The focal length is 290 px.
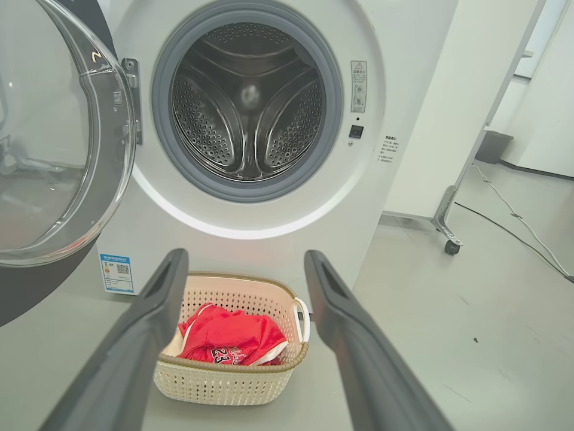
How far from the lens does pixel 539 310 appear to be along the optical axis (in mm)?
1040

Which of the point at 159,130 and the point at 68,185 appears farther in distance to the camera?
the point at 159,130

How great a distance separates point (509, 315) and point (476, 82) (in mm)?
794

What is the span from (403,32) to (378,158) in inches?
7.57

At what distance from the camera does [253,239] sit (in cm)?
60.8

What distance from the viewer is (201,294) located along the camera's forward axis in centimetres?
60.5

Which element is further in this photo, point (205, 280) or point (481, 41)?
point (481, 41)

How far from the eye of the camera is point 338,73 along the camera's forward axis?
49.9 cm

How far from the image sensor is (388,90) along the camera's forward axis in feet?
1.647

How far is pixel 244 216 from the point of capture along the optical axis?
1.938ft

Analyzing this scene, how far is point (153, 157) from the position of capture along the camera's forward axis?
526 mm

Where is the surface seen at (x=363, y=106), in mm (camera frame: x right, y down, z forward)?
(127, -182, 524)

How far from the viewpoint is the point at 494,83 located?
3.691 ft

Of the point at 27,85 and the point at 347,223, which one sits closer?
the point at 27,85

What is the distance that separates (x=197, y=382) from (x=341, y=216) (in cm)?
39.6

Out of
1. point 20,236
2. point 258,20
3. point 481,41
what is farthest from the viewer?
point 481,41

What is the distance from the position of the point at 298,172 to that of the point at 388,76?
20.8 centimetres

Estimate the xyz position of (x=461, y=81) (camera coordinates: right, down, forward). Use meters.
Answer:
(0.604, -0.465, 1.117)

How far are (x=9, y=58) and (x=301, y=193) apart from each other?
458 millimetres

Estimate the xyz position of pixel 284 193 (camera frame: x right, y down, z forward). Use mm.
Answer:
(-6, -42, 585)

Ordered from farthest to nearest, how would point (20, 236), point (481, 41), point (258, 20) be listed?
point (481, 41) → point (258, 20) → point (20, 236)

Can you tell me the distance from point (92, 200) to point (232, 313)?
0.324m

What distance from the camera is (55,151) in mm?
337
